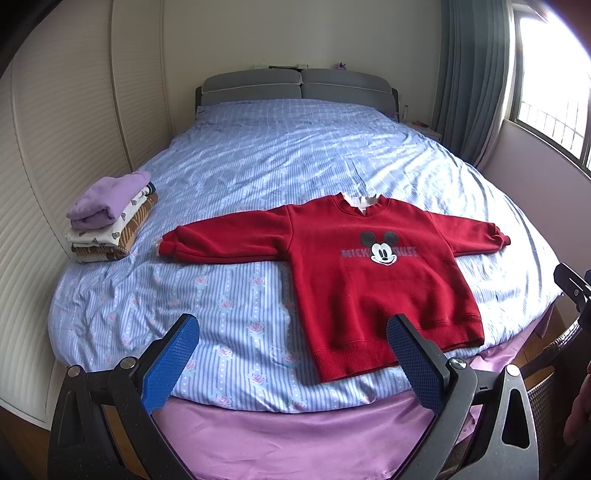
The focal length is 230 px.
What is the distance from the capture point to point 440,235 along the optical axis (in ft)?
1.51

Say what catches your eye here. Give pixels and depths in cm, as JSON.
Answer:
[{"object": "bed", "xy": [296, 155], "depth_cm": 76.1}, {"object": "red Mickey Mouse sweatshirt", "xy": [355, 266], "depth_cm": 41.5}]

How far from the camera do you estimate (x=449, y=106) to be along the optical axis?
5.020ft

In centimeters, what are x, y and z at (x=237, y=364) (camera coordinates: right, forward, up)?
(-8.0, 29.6, -16.6)

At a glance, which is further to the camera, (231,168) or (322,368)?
(231,168)

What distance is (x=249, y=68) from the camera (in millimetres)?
1651

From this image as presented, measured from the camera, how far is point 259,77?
1.57m

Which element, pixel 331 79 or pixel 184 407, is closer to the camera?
pixel 184 407

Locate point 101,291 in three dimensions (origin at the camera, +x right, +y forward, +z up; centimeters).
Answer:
(-42.4, 36.3, -8.9)

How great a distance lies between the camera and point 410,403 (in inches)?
10.17

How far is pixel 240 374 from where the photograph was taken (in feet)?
0.93

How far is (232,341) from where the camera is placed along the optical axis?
32.1 cm

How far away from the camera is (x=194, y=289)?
0.38 metres

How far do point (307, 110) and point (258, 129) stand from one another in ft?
1.63

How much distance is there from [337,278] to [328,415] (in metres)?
0.23

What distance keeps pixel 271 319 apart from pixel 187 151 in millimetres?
897

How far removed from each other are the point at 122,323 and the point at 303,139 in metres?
0.94

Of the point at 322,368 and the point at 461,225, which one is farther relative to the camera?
the point at 461,225
